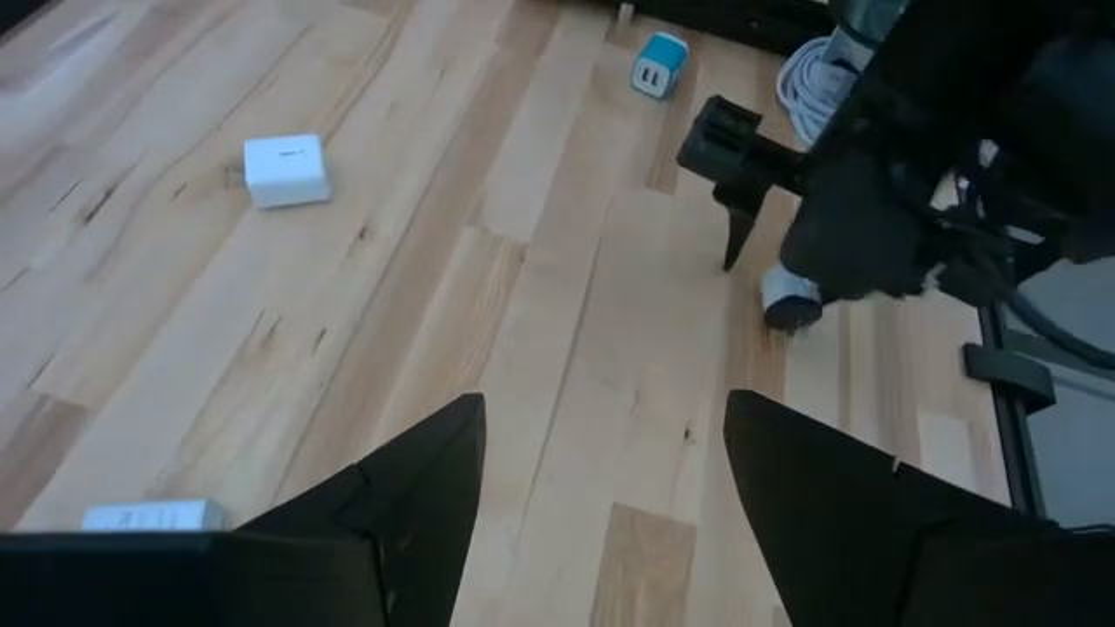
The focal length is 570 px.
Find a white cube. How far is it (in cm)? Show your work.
Location: (286, 169)
Opposite edges: (243, 176), (324, 165)
Apparent size = √((324 − 243)² + (176 − 165)²) = 82 px
Actual size ≈ 4.7 cm
Depth = focal length × actual size ÷ apparent size = 570 × 4.7 ÷ 82 = 32.7 cm
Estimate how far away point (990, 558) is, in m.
0.050
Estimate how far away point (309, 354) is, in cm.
31.4
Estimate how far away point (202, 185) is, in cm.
36.0
